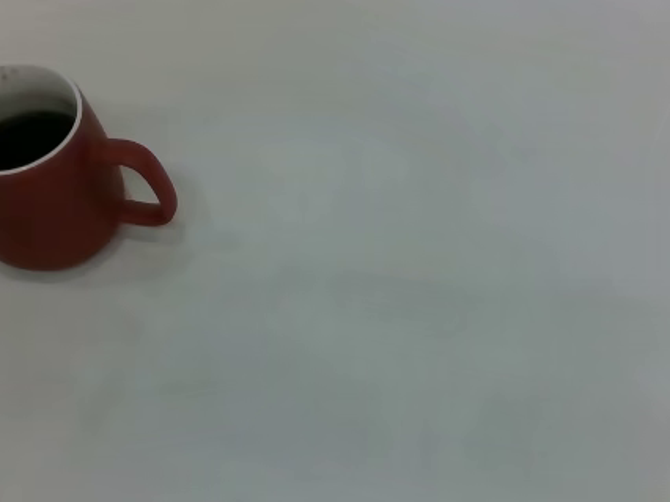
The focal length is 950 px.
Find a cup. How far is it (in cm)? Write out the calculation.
Pixel: (35, 170)
Edge pixels: (2, 66), (91, 257)
Size in the image = sqrt((91 - 2)^2 + (257 - 66)^2) = 211 px
Physical size: about 11.7 cm
Depth = focal length * physical size / size in the image = 950 * 11.7 / 211 = 52.7 cm
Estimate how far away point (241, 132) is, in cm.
63.1
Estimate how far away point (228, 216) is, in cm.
59.9
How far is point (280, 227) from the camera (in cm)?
59.4
